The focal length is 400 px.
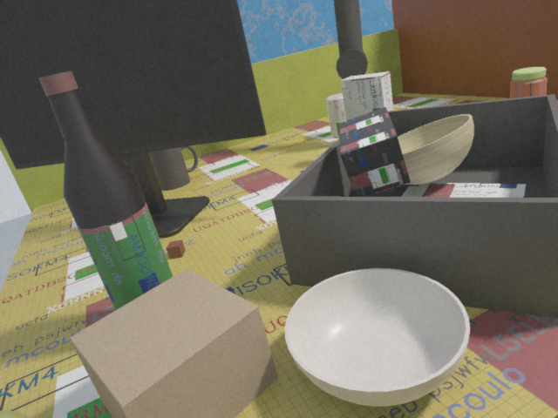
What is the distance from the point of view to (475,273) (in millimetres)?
393

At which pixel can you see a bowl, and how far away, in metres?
(377, 335), 0.397 metres

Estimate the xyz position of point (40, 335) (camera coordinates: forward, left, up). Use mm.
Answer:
(526, 313, -167)

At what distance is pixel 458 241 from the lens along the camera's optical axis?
1.268 feet

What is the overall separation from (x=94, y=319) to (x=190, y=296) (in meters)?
0.234

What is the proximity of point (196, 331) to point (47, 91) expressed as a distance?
26.9 centimetres

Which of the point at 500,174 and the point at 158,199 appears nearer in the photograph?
the point at 500,174

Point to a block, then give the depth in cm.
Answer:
[175,249], 64.2 cm

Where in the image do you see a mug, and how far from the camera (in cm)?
(172, 167), 97.3 cm

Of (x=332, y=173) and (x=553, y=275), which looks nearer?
(x=553, y=275)

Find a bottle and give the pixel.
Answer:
(105, 201)

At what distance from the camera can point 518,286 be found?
37.9cm

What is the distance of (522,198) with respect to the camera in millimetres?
349

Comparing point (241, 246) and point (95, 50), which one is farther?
point (95, 50)

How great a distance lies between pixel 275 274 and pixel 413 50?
116.0cm

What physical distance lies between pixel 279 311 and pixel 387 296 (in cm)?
12.8

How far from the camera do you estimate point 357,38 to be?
0.907 m

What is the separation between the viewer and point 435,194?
1.967ft

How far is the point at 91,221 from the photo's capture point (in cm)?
41.2

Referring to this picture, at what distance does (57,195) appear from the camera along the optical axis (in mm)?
1120

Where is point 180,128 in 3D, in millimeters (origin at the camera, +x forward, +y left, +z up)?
(714, 176, 144)
